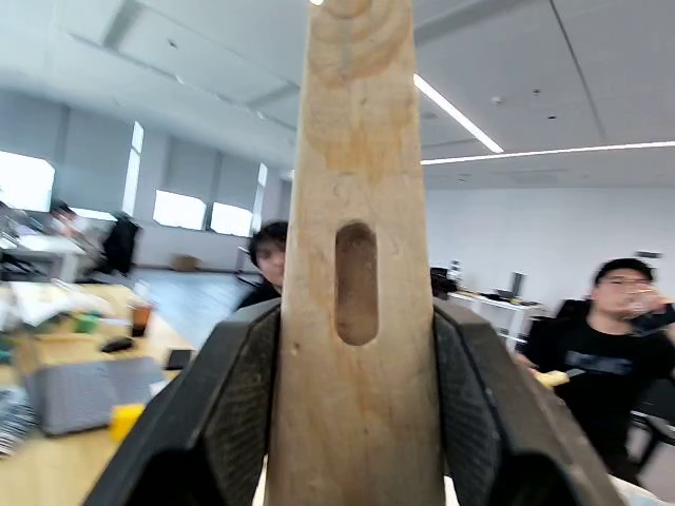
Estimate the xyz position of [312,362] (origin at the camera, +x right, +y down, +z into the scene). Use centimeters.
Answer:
(-0.8, 2.1, 7.7)

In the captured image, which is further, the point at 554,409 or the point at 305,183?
the point at 305,183

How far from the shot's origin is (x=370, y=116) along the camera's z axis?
0.10 meters

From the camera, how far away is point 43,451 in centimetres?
54.2

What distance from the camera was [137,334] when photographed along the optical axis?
1063 millimetres

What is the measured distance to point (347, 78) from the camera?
10.1cm

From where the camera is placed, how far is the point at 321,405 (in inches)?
2.95

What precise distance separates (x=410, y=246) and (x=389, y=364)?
32 mm

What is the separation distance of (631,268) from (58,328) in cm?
180.3

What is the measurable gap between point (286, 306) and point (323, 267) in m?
0.01

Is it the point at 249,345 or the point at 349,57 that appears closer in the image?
the point at 249,345

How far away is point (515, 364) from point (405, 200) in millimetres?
51

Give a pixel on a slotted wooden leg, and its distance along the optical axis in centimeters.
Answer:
[359,158], 9.3 centimeters

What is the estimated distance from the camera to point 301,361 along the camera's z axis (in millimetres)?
78

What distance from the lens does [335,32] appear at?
107mm

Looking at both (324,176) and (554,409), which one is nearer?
(554,409)

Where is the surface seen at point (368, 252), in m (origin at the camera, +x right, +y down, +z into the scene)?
(0.006, -0.007, 0.090)

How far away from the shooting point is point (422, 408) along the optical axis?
7.5 centimetres
